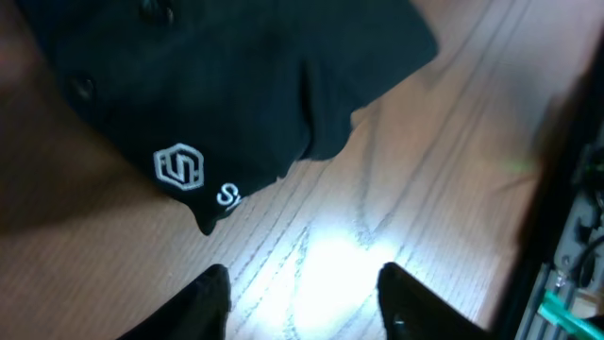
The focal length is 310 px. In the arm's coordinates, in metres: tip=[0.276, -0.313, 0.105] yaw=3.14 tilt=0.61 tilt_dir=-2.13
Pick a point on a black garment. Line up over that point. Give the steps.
Black garment: at (221, 85)
Spot straight below the gripper: (242, 229)
Error right in the picture ≈ -0.022 m
Error up in the picture ≈ 0.071 m
Picture right, in the arm's axes = (cos(yaw), sin(yaw)) = (cos(3.14), sin(3.14)) = (-1.000, 0.002)
Picture up, in the arm's axes = (-sin(yaw), cos(yaw)) = (-0.002, -1.000)
Move = error right × picture right + error up × picture up = -0.022 × (-1.000, 0.002) + 0.071 × (-0.002, -1.000) = (0.022, -0.071) m
New position = tip + move = (0.276, -0.313) + (0.022, -0.071) = (0.298, -0.384) m
Distance to move = √(0.022² + (-0.071)²) = 0.074 m
Lined up before the move (within 0.02 m)? 0.074 ≥ 0.02, so no
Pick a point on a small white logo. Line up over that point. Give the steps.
Small white logo: at (179, 160)
Spot straight below the gripper: (242, 229)
Error right in the picture ≈ -0.038 m
Error up in the picture ≈ 0.040 m
Picture right, in the arm's axes = (cos(yaw), sin(yaw)) = (cos(3.14), sin(3.14)) = (-1.000, 0.002)
Picture up, in the arm's axes = (-sin(yaw), cos(yaw)) = (-0.002, -1.000)
Move = error right × picture right + error up × picture up = -0.038 × (-1.000, 0.002) + 0.040 × (-0.002, -1.000) = (0.038, -0.040) m
New position = tip + move = (0.276, -0.313) + (0.038, -0.040) = (0.314, -0.353) m
Distance to move = √(0.038² + (-0.040)²) = 0.055 m
Lined up before the move (within 0.02 m)? 0.055 ≥ 0.02, so no
